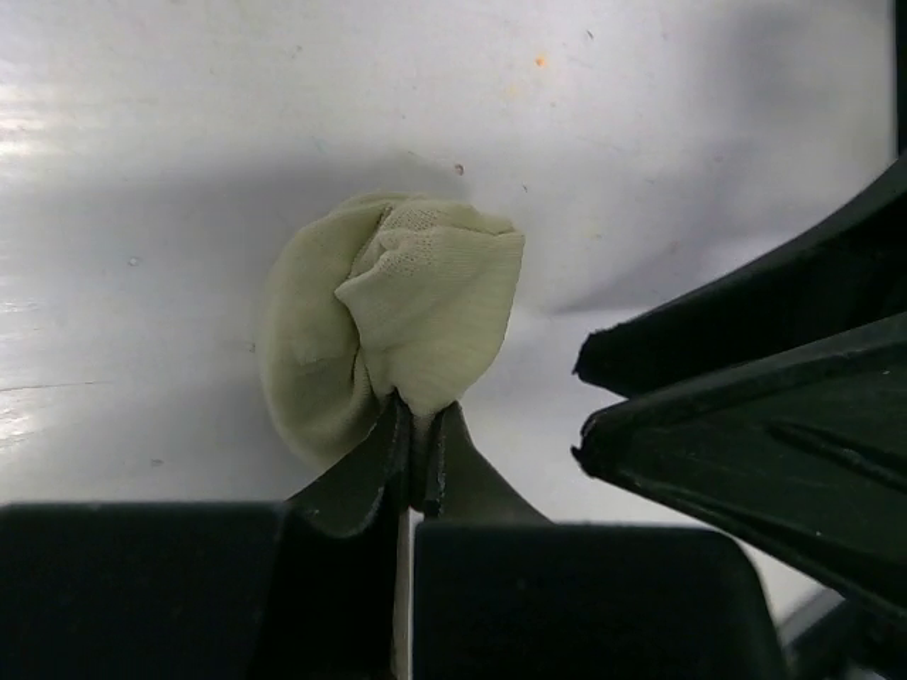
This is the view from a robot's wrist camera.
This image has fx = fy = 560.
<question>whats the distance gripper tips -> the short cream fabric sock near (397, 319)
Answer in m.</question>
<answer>Looks like 0.034 m.</answer>
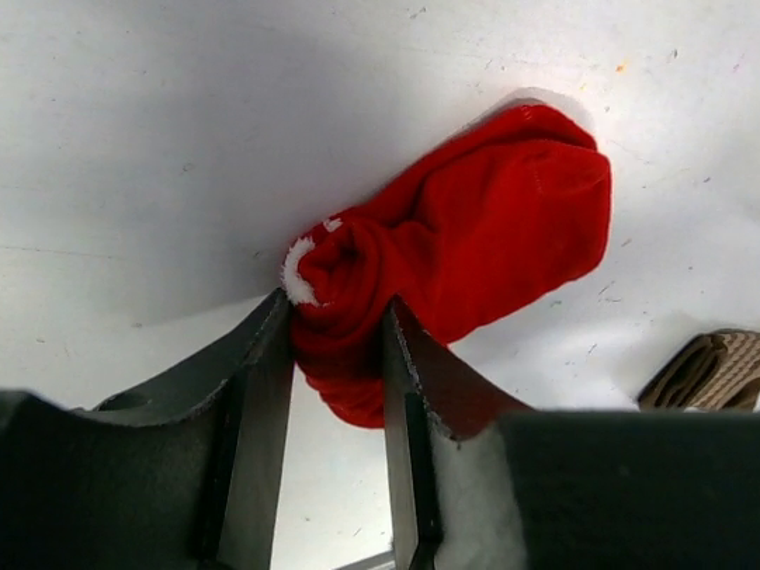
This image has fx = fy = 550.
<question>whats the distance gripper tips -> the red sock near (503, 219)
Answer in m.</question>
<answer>Looks like 0.054 m.</answer>
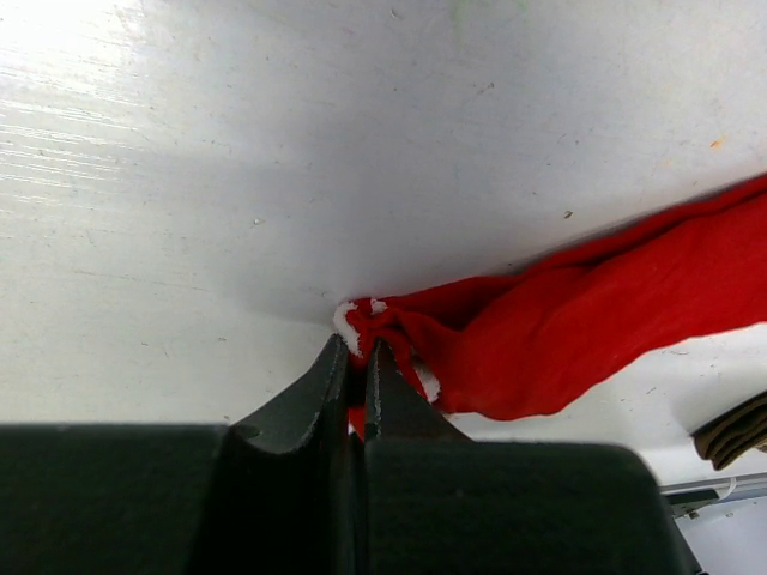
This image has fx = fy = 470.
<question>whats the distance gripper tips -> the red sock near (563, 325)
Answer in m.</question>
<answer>Looks like 0.070 m.</answer>
